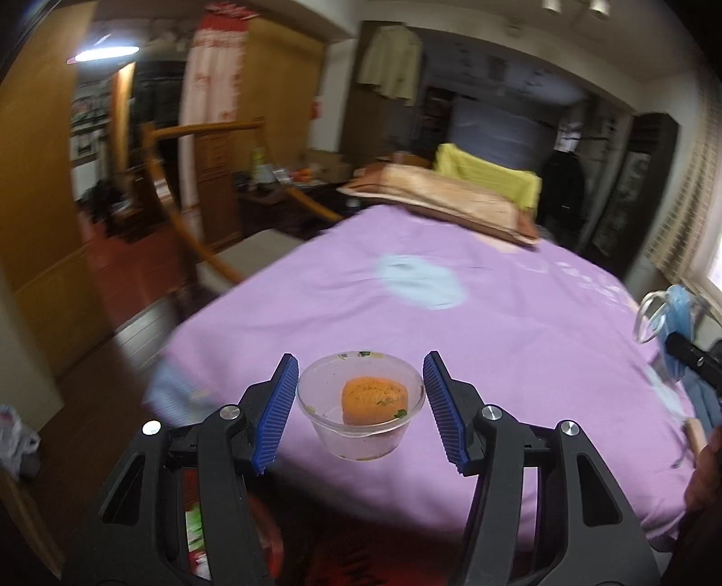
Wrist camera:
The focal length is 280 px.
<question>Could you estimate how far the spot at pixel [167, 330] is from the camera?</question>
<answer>1.21 m.</answer>
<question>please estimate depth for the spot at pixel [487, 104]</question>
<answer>3.86 m.</answer>
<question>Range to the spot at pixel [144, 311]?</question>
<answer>1.29 m.</answer>
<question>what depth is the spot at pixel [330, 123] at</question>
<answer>2.30 m.</answer>
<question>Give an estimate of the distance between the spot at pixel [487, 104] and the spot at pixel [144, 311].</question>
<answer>5.63 m.</answer>
